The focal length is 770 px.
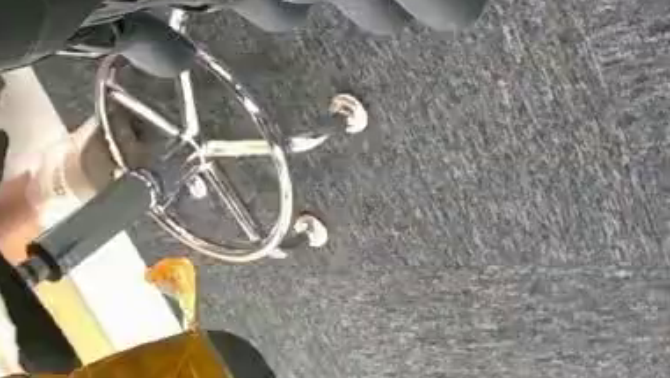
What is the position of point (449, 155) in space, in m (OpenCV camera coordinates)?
(0.118, -0.035, 0.819)

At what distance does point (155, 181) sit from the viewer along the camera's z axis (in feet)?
3.075

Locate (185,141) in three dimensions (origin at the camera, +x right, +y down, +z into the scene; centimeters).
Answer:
(-18.7, -5.8, 94.0)

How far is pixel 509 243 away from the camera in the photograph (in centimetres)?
83.3

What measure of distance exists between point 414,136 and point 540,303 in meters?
0.230

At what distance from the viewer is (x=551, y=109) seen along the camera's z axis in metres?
0.728

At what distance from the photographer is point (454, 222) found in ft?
2.818

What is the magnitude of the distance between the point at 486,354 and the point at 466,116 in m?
0.318

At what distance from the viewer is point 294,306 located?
3.611 ft

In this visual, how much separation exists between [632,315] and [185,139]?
1.776 ft

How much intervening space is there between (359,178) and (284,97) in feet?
0.427

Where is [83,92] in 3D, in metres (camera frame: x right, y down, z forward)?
(-0.380, -0.146, 1.130)

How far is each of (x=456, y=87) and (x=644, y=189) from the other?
7.78 inches

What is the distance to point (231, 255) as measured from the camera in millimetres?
976

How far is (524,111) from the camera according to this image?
743mm

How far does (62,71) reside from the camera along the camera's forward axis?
3.745 ft

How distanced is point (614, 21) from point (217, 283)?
2.389ft

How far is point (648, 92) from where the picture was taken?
2.198 ft
